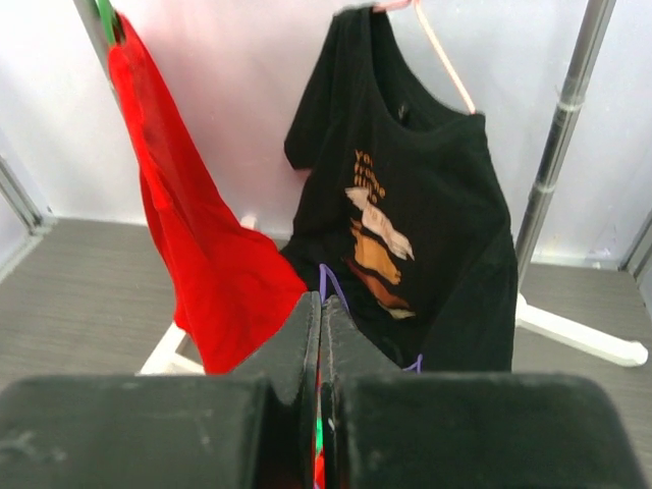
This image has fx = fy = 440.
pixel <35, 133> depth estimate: 0.815 metres
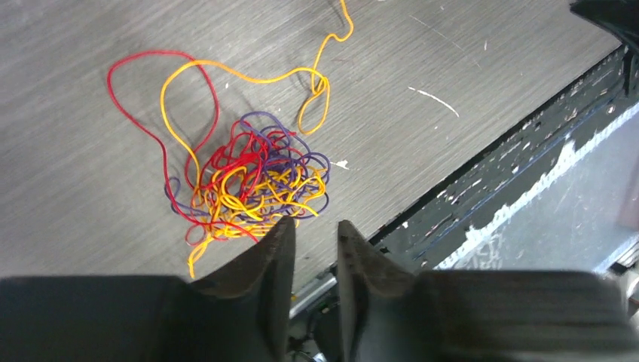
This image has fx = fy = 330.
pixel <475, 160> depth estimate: 0.398 metres
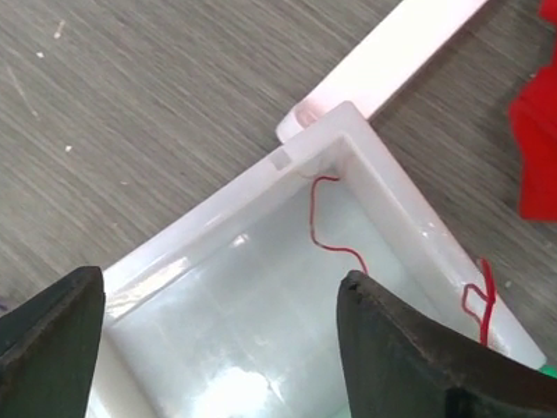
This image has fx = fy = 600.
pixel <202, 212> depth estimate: 0.233 metres
